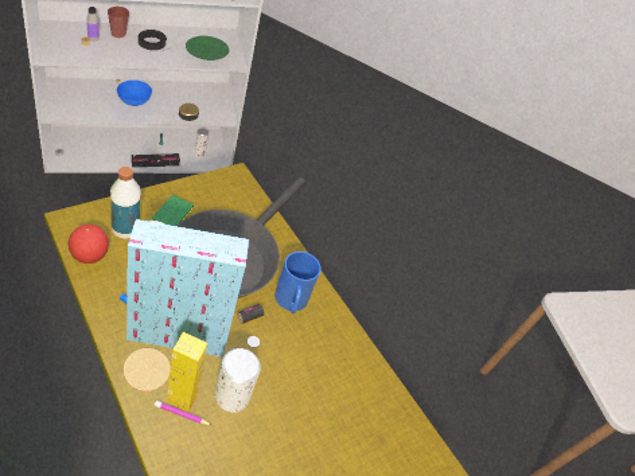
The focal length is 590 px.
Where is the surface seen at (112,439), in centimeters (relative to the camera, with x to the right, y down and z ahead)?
(-63.1, 62.4, 177.5)

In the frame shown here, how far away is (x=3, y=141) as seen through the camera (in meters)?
2.445

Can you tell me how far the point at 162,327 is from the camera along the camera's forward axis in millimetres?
1071

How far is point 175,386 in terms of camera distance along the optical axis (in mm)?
999

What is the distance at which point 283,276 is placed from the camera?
1202mm

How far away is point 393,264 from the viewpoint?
8.329 ft

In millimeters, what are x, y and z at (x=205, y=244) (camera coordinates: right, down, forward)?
(-181, 11, 938)

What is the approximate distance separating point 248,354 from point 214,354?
139 mm

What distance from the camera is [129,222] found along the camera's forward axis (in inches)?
48.40

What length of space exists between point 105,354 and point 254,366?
11.78 inches

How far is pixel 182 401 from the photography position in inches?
40.51

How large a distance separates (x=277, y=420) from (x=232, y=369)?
0.528 feet

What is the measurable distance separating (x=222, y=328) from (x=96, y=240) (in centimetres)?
33.2

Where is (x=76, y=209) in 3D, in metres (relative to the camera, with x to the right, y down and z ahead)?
(-0.548, -0.064, 1.281)

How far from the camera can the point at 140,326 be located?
1.070 meters

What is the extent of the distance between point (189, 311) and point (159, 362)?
14.4 centimetres

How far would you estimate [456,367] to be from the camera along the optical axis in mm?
2282
